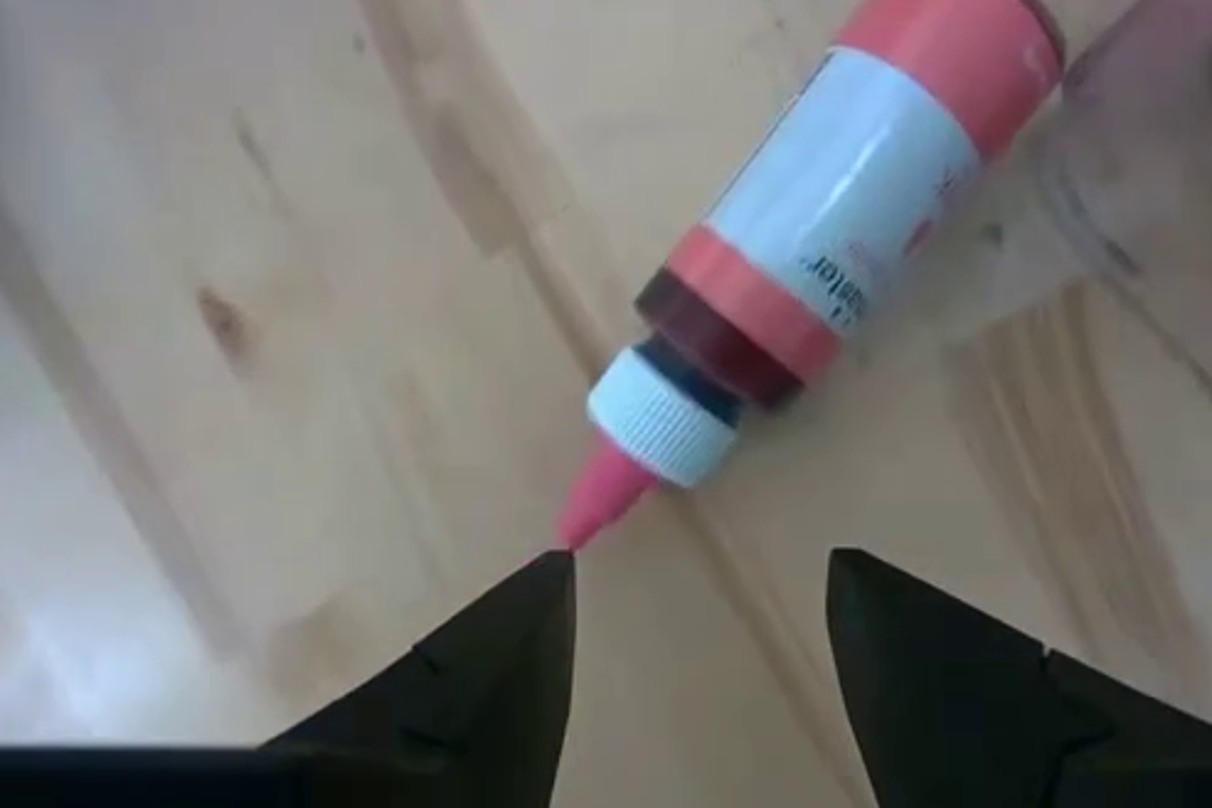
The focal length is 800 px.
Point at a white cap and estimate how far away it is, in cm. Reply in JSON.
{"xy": [673, 439], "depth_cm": 12.1}
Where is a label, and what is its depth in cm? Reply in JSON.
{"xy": [828, 210], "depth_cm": 11.3}
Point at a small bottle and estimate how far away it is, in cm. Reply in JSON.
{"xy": [937, 75], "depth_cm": 11.1}
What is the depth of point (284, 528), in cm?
16.6
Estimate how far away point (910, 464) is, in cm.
14.6
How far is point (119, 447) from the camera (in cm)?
17.0
